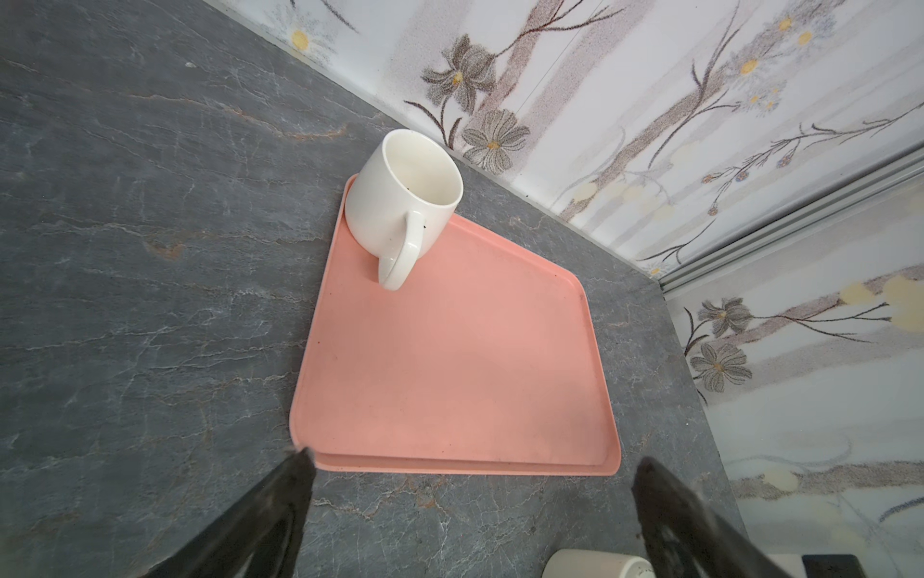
- whats the distance to the pink tray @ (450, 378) from the gripper fingers
Measure in millimeters. Tell me briefly.
- It's 221 millimetres.
- Could you tell me how far to the left or right the white handle is from the fingers in millimeters? Tell me briefly.
- Something like 63 millimetres left.
- Say the move that gets the fingers lined up with the plain white ceramic mug @ (392, 219). Measure in millimeters. Tell me briefly.
- Translate 64 millimetres left and 12 millimetres up.
- What distance along the pointing axis separates the jaws from the white handle in millimeters? Tell me briefly.
- 185 millimetres from the fingertips.
- Measured only along the gripper's pointing direction, how far away from the fingertips is the plain white ceramic mug @ (392, 219) in millimeters? Tell me briefly.
- Estimated 208 millimetres.
